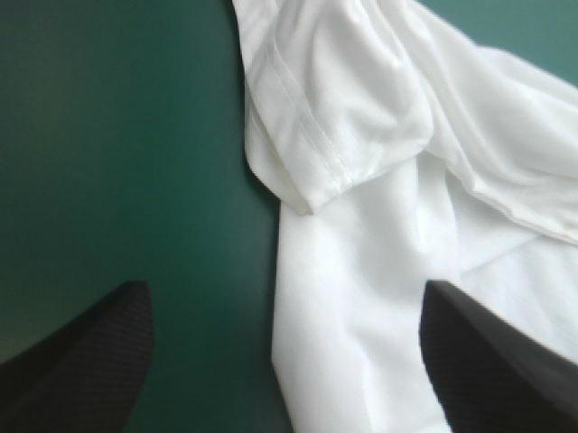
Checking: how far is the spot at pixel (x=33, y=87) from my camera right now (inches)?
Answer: Roughly 9.1 inches
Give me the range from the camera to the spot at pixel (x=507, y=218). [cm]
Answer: Roughly 24.0 centimetres
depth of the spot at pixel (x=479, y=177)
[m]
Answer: Roughly 0.244 metres
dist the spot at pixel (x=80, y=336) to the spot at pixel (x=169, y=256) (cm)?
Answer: Roughly 13.0 centimetres
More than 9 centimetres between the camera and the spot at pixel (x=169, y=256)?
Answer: Yes
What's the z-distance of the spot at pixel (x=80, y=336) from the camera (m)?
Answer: Roughly 0.087 metres
